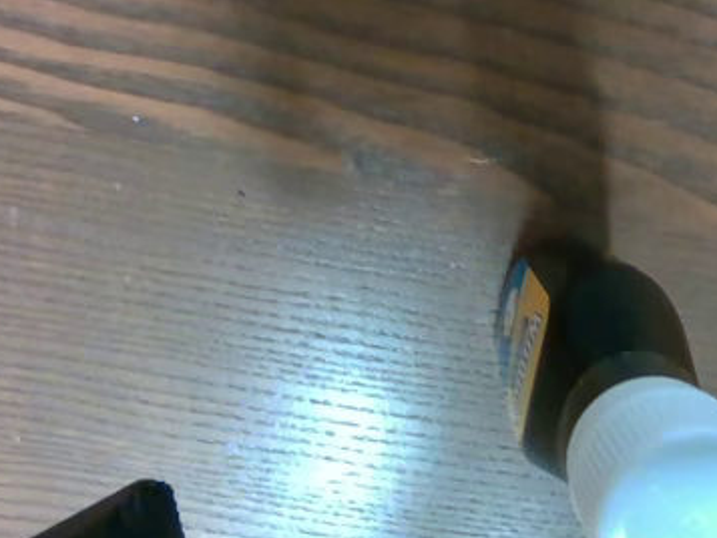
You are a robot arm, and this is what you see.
<question>Let me know the depth of the spot at [476, 458].</question>
<answer>20.8 centimetres</answer>
<question>Which is farther away in this picture, the spot at [75, 452] or the spot at [215, 27]?</question>
<answer>The spot at [75, 452]</answer>
<question>Could you estimate how far the spot at [326, 167] is from the camera?</question>
<answer>19.5 centimetres</answer>
<question>Guess how far the spot at [207, 400] is from the lens.</question>
<answer>21.2 centimetres</answer>
<question>In three-dimensional space, how far apart are the spot at [476, 458] and the spot at [75, 452]?</question>
<answer>12.6 centimetres</answer>
<question>Estimate how far from the lens the spot at [547, 21] is.</question>
<answer>18.1 centimetres</answer>
